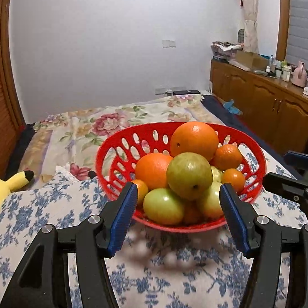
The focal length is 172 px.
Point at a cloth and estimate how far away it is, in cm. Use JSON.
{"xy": [180, 281], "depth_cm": 17.2}
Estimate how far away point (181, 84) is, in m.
2.11
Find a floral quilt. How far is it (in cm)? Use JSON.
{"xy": [96, 125], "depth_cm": 98.9}
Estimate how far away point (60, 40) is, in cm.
124.0
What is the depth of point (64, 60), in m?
1.39
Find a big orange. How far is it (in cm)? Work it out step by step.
Pixel: (194, 140)
Edge pixels: (171, 137), (218, 143)
Apparent size = √((218 − 171)² + (143 − 137)²) = 47 px
Actual size ≈ 7.9 cm
Distance = focal length × actual size ÷ apparent size = 172 × 7.9 ÷ 47 = 28.9 cm
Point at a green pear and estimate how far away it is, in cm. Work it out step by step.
Pixel: (189, 175)
Edge pixels: (174, 192), (204, 157)
Apparent size = √((204 − 174)² + (192 − 157)²) = 46 px
Actual size ≈ 5.6 cm
Distance = focal length × actual size ÷ apparent size = 172 × 5.6 ÷ 46 = 20.9 cm
